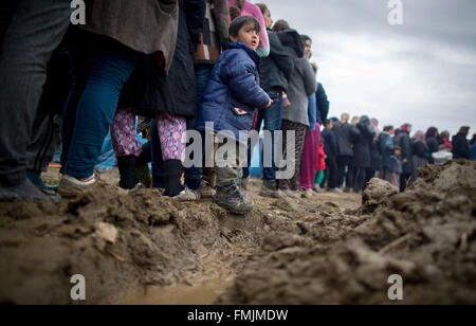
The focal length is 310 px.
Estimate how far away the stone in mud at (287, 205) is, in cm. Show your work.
Endpoints: (272, 202), (300, 209)
True size ≈ 28.6 cm
Apparent size = √((300 − 272)² + (209 − 202)²) = 29 px
Distance from the camera = focal length × true size / apparent size = 310 × 28.6 / 29 = 305.7 cm
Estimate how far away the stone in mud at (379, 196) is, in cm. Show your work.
Endpoints: (362, 212), (397, 186)
True size ≈ 27.5 cm
Apparent size = √((397 − 362)² + (212 − 186)²) = 44 px
Distance from the camera = focal length × true size / apparent size = 310 × 27.5 / 44 = 193.8 cm
